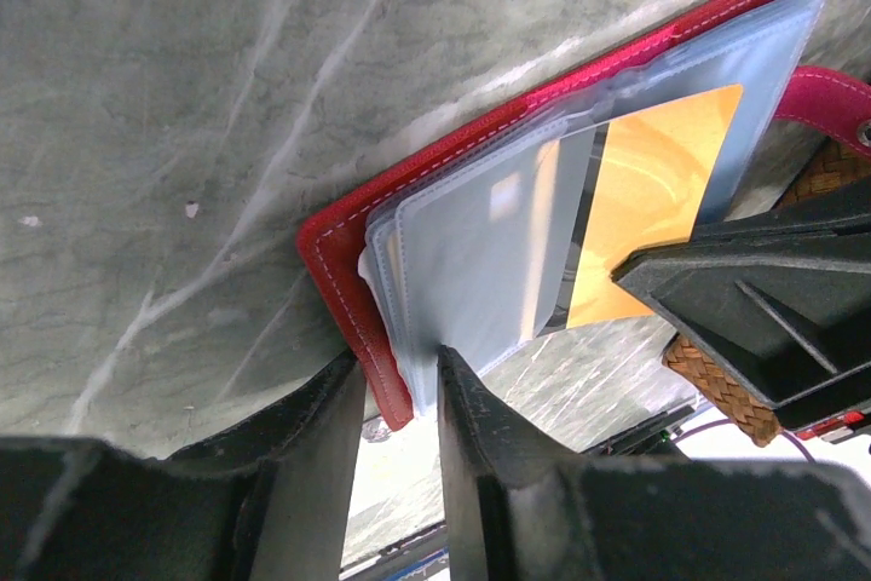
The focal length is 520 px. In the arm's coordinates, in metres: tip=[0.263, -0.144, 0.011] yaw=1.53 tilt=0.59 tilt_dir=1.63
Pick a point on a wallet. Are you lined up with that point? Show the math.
Wallet: pixel (717, 55)
Where the gripper would land: (398, 354)
Gap right in the picture: about 0.090 m
Gap up in the picture: about 0.068 m
Picture right, in the arm's axes = (cos(yaw), sin(yaw)) = (cos(1.53), sin(1.53)) = (0.041, 0.999)
Picture up, in the arm's axes = (-sin(yaw), cos(yaw)) = (-0.999, 0.041)
Move = gap right * picture right + gap up * picture up = 0.090 * (0.041, 0.999) + 0.068 * (-0.999, 0.041) = (-0.064, 0.093) m
Goal = tip + move = (0.263, -0.144) + (-0.064, 0.093) = (0.199, -0.051) m
Length of the move = sqrt((-0.064)^2 + 0.093^2) = 0.113 m
Lined up (within 0.02 m)? 0.113 >= 0.02, so no
